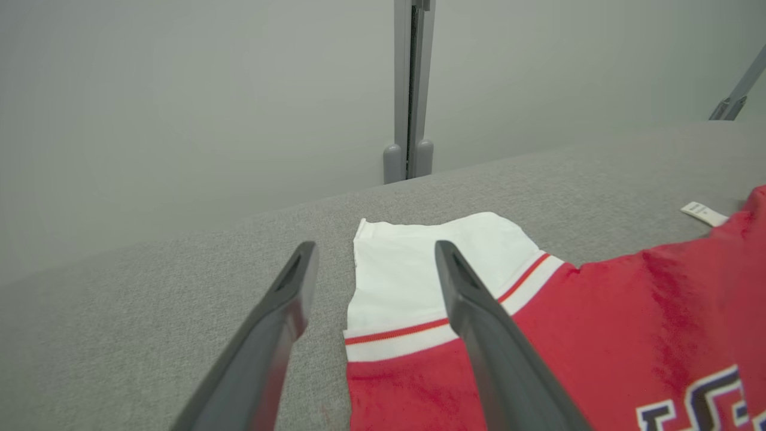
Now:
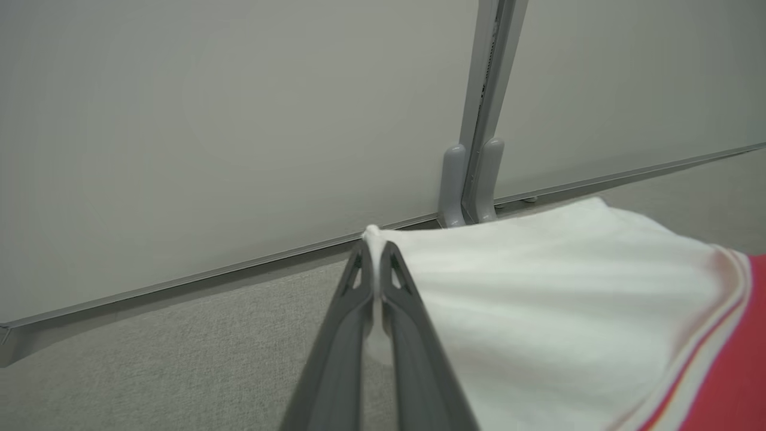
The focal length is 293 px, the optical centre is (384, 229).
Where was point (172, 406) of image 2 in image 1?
[159, 270]
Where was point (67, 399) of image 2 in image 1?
[85, 273]
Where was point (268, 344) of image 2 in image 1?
[230, 237]
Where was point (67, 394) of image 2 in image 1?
[84, 271]
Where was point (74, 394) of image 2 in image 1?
[90, 270]
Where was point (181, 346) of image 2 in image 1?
[169, 242]
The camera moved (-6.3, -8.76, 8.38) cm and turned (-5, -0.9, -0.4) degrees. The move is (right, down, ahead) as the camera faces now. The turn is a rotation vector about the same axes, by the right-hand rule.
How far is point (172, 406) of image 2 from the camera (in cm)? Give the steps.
Match in image 1: (159, 270)
Lens distortion: too large to triangulate
Estimated depth ≈ 15.8 cm
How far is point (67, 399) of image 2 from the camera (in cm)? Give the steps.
Match in image 1: (85, 273)
Lens distortion: too large to triangulate
Estimated depth ≈ 16.3 cm
